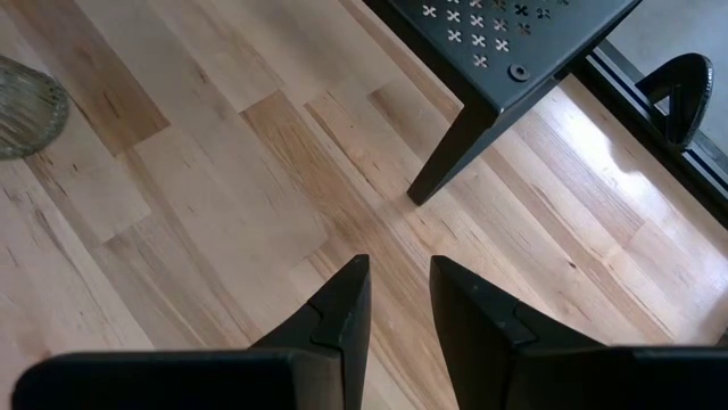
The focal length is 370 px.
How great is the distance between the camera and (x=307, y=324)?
0.07m

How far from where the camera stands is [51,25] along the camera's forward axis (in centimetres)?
27.6

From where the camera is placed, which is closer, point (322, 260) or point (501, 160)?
point (322, 260)

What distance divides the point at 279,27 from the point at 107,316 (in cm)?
25.0

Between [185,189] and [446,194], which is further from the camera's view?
[446,194]

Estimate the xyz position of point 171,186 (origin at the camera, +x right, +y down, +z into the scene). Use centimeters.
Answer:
(-14.0, -1.4, 25.6)

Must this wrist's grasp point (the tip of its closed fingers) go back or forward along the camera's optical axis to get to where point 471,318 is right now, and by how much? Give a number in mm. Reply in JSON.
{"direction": "back", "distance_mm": 36}

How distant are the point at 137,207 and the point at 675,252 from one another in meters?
0.42

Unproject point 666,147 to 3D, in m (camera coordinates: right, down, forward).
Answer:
(0.261, -0.052, 0.324)

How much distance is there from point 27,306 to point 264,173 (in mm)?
162

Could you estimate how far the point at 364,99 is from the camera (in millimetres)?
304

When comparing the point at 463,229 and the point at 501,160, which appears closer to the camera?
the point at 463,229

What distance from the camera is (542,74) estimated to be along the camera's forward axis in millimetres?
165

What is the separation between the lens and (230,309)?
9.43 inches

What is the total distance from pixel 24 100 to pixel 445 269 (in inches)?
12.63

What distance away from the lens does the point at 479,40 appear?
0.538 ft

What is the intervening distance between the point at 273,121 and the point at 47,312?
189 millimetres

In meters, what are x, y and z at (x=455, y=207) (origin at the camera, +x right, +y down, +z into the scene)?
(0.065, 0.001, 0.289)

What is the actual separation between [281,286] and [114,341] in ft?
0.34

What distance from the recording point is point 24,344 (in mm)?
214

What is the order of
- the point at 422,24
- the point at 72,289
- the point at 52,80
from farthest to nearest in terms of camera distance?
1. the point at 52,80
2. the point at 72,289
3. the point at 422,24

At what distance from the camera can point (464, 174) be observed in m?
0.30

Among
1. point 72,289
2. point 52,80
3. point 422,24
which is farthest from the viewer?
point 52,80

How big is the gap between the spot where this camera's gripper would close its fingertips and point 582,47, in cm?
15.2

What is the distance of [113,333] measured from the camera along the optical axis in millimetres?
224

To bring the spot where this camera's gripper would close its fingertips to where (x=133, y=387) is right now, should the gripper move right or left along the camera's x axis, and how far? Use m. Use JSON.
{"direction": "left", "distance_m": 0.033}

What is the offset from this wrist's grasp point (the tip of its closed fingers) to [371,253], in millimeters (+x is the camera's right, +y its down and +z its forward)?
(-11, 16, 158)
